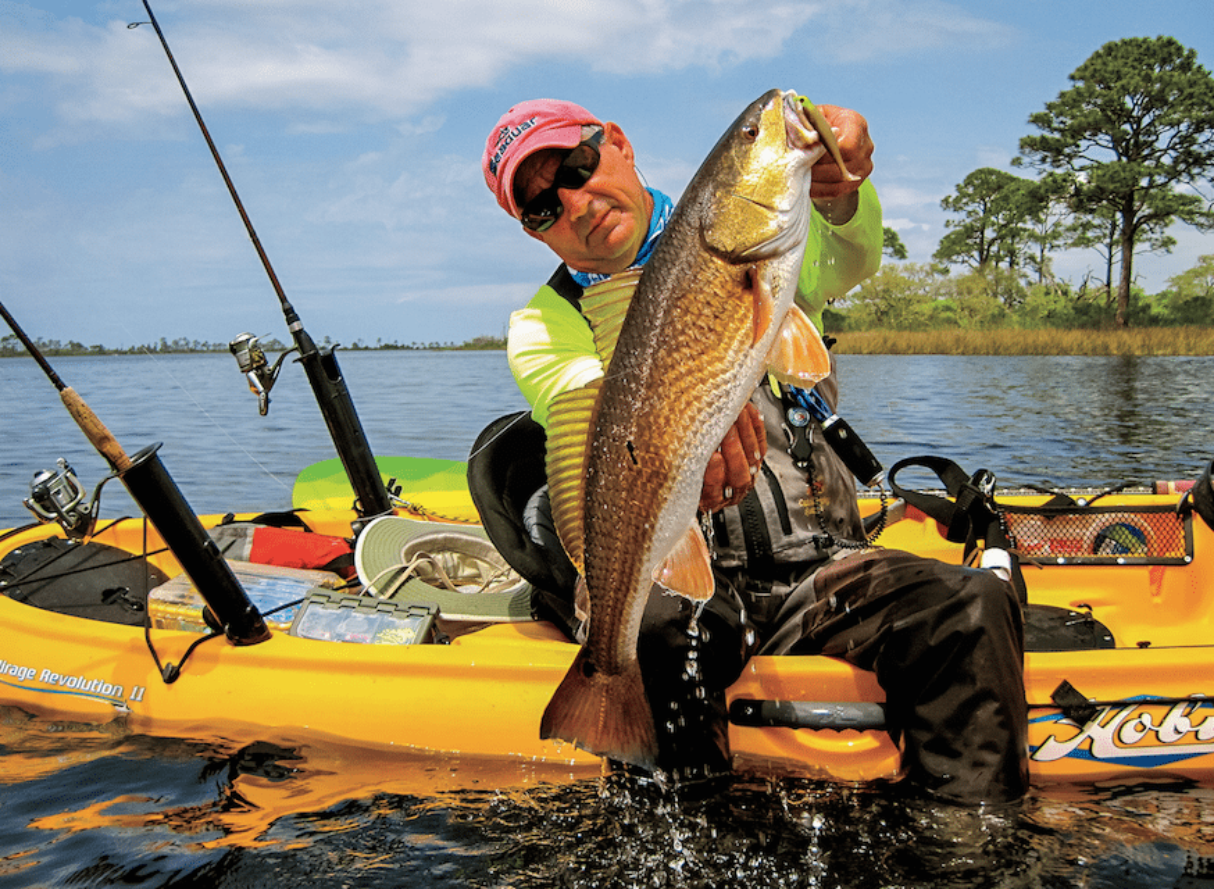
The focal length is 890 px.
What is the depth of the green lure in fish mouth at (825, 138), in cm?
180.2
